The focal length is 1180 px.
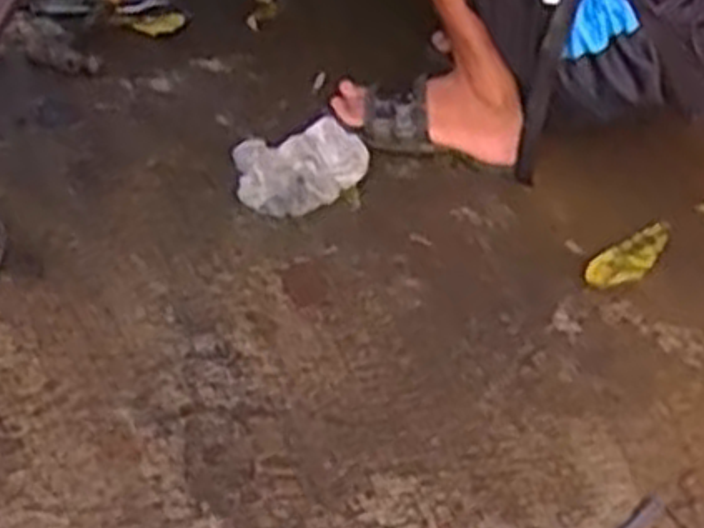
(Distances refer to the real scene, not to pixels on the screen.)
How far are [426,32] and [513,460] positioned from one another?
697mm

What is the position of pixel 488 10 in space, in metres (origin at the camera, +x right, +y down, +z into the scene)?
(0.142, -0.265, 1.252)

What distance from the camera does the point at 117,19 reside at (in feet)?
4.868

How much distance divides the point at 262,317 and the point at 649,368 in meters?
0.381

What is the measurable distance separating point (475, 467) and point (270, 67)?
25.38 inches

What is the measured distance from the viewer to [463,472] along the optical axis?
1.038m

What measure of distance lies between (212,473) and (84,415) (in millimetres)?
125

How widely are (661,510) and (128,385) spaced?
1.548 feet

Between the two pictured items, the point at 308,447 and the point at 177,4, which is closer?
the point at 308,447

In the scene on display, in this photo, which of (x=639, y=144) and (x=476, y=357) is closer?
(x=476, y=357)

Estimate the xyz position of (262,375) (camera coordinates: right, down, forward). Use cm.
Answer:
(-8.2, 10.2, 107.6)

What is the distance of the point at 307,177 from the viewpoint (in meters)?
1.293

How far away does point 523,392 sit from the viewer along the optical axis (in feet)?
3.689

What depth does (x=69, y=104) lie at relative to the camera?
1355 millimetres

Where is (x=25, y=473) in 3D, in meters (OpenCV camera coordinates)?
(-0.263, 0.169, 0.937)

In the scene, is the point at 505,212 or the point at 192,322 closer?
the point at 192,322

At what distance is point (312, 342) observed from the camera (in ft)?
3.690

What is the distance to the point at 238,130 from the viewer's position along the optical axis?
4.439 ft

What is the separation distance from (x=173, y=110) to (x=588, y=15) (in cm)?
48.7

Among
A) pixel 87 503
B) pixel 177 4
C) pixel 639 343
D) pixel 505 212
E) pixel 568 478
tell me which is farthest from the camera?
pixel 177 4

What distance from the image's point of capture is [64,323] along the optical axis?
3.567 ft

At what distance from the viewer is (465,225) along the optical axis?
1.307 metres

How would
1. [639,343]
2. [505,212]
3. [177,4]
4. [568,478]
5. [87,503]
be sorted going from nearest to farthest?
[87,503] < [568,478] < [639,343] < [505,212] < [177,4]
